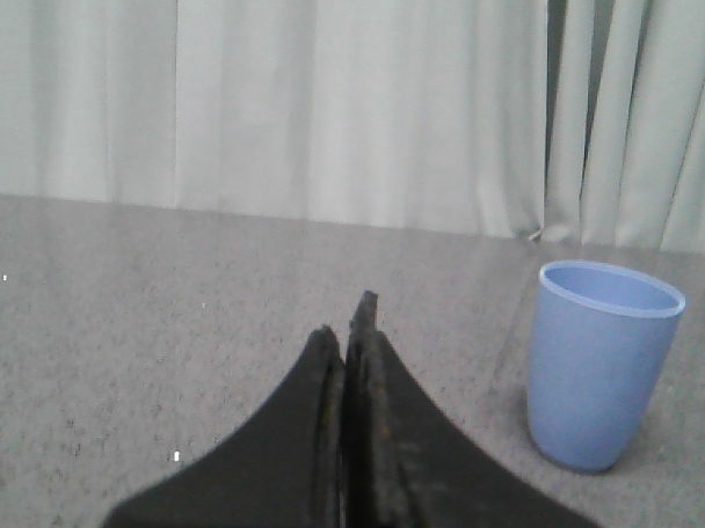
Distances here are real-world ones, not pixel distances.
Input: Measure pixel (518, 404) to pixel (442, 119), straight line. Reply in plain English.
Output: About 469 millimeters, straight-line.
Input: Compare the depth of pixel (482, 171) and pixel (524, 431); which is closer to the camera? Reply in plain English.
Output: Pixel (524, 431) is closest.
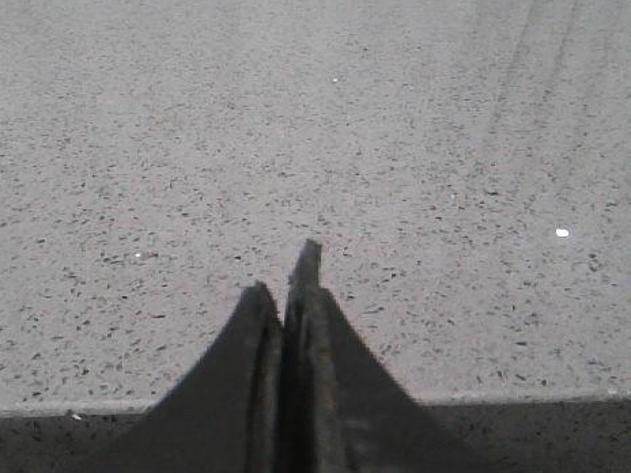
Input: Measure pixel (178, 224) to pixel (203, 67), straight line. Reply in plain English.
Output: About 181 millimeters, straight-line.
Input: Compare the depth of pixel (74, 302) and pixel (178, 224); which is closer to the camera? Reply in plain English.
Output: Pixel (74, 302) is closest.
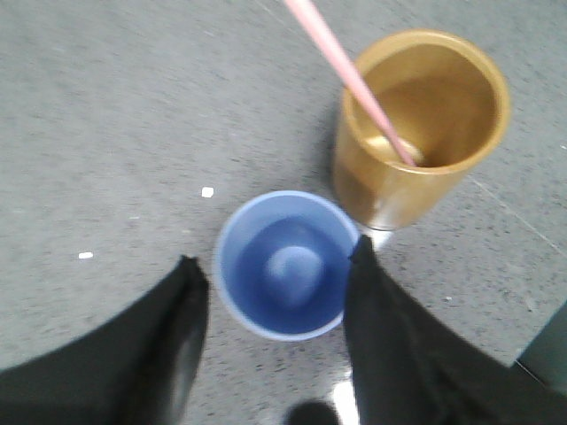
Input: Measure pixel (164, 34) to pixel (345, 126), straight line. Reply in plain English.
Output: About 246 millimeters, straight-line.
